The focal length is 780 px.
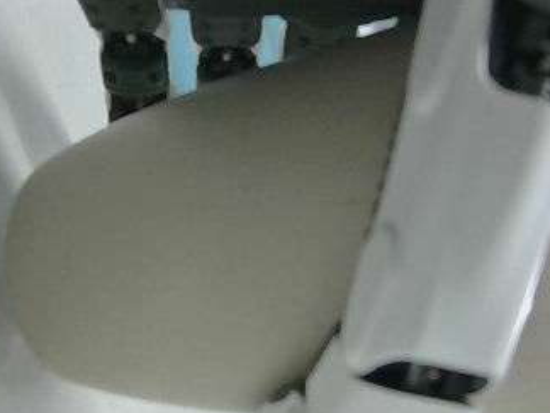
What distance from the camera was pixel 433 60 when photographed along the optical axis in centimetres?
7.9

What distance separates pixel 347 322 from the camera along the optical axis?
9.8cm

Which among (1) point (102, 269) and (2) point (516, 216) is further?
(1) point (102, 269)

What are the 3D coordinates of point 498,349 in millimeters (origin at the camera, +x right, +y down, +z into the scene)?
(24, 16, 88)

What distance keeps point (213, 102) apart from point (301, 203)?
24mm

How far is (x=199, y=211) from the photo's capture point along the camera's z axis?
117 millimetres

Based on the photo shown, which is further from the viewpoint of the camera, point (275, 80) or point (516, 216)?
point (275, 80)

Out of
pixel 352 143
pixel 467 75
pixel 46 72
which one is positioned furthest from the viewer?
pixel 46 72

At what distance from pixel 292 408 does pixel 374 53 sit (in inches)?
2.08

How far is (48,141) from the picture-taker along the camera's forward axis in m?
0.237

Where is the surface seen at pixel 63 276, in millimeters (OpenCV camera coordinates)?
(-35, 12, 129)

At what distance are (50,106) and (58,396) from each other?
3.97 inches

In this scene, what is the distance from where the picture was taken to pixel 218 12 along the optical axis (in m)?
0.099

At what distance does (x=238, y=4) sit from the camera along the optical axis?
9.7 cm

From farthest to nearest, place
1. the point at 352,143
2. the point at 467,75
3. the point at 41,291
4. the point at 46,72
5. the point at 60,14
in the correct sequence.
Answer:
the point at 60,14
the point at 46,72
the point at 41,291
the point at 352,143
the point at 467,75

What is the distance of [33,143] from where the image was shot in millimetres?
223

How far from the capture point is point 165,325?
0.396 feet

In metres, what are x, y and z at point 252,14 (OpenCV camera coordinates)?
(-0.003, -0.024, 0.100)

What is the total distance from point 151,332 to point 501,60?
0.071 meters

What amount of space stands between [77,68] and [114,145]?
17.4 cm

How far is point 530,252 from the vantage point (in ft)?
0.269

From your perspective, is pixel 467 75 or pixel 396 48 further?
pixel 396 48

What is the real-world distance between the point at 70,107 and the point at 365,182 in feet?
0.596
